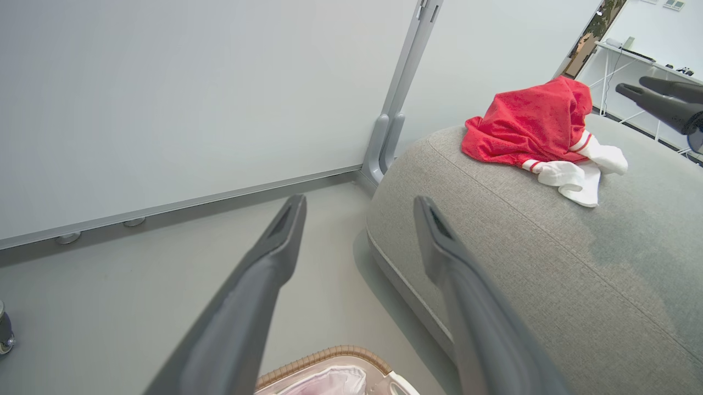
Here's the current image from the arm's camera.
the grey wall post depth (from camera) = 28.6 inches
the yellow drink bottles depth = not in this picture
